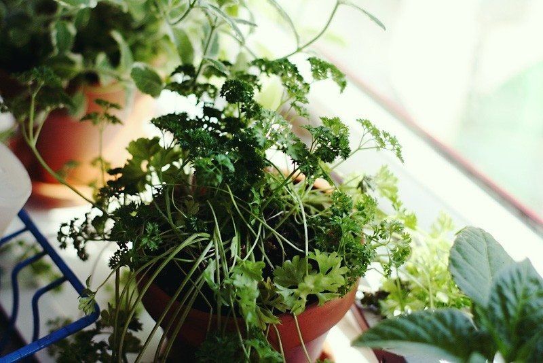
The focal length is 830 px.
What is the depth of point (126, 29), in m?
0.868
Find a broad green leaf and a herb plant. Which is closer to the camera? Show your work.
Broad green leaf: at (476, 262), depth: about 56.6 cm
Herb plant: at (419, 264), depth: about 69.8 cm
Depths: 56.6 < 69.8
Closer: broad green leaf
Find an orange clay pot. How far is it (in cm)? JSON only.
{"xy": [83, 143], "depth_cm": 86.5}
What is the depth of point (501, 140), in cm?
84.4
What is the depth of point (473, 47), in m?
0.858
